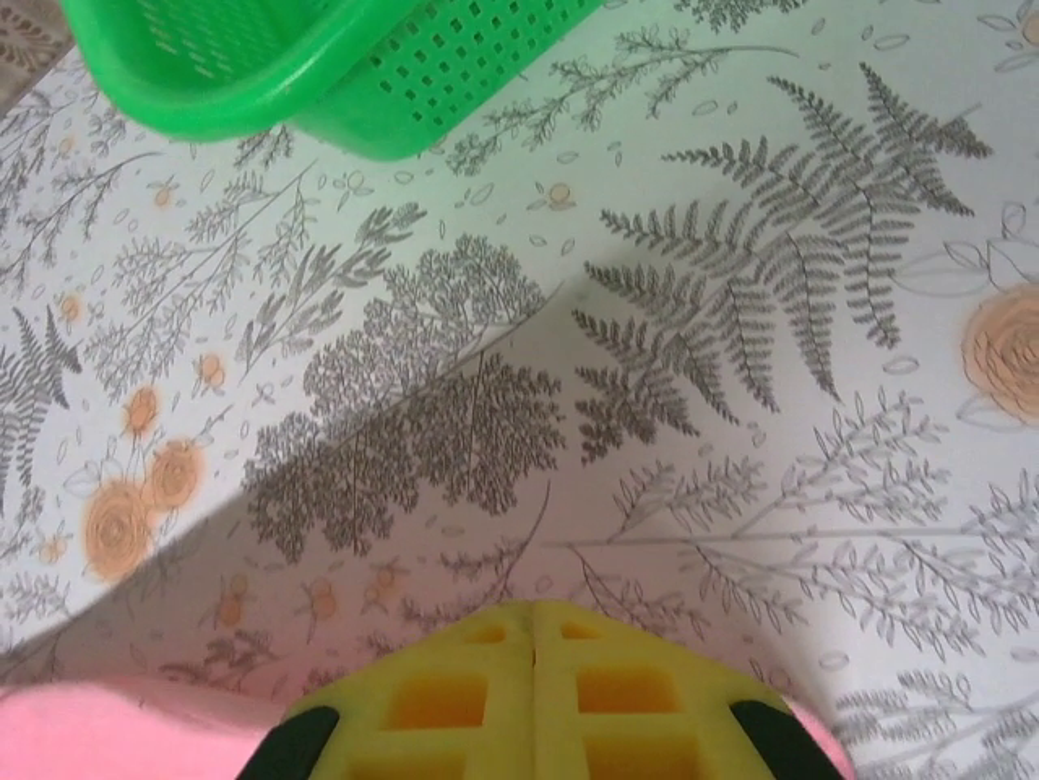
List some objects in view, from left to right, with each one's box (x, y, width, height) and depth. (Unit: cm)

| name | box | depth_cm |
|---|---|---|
| pink plastic object | [0, 678, 854, 102] | 27.0 |
| green plastic basket | [65, 0, 536, 159] | 19.3 |

